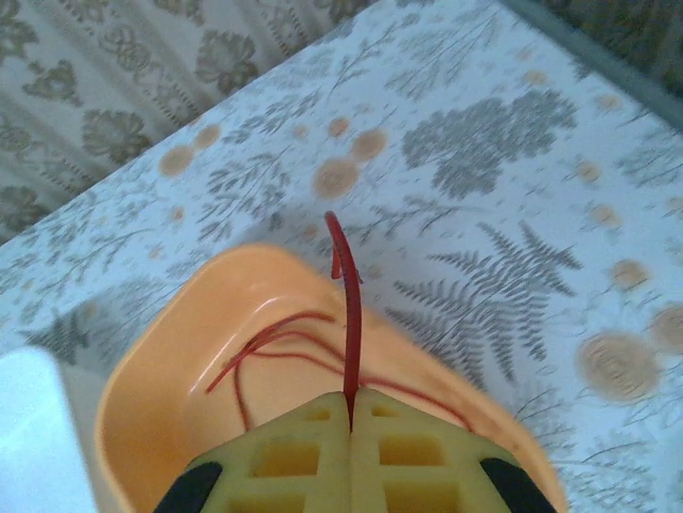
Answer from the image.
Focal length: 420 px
depth check: the orange tray at pixel (148, 417) vs the surface at (288, 456), which is farther
Answer: the orange tray at pixel (148, 417)
What's the camera depth reading for the surface at (597, 355)? No need to be exact. Don't use digits.
Answer: twenty-four centimetres
The surface at (287, 432) or the surface at (121, 321), farther from camera?
Answer: the surface at (121, 321)
